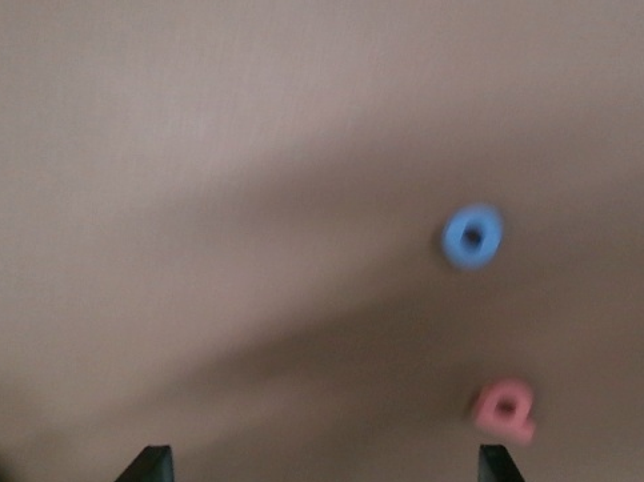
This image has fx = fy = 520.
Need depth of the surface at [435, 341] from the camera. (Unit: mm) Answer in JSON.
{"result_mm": 244}
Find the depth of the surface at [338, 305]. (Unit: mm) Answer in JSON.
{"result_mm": 239}
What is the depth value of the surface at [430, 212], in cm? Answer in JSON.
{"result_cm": 23.3}
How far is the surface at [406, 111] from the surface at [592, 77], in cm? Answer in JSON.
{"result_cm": 8.5}
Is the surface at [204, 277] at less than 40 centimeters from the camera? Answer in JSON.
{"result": true}
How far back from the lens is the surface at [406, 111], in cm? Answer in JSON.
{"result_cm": 22.4}
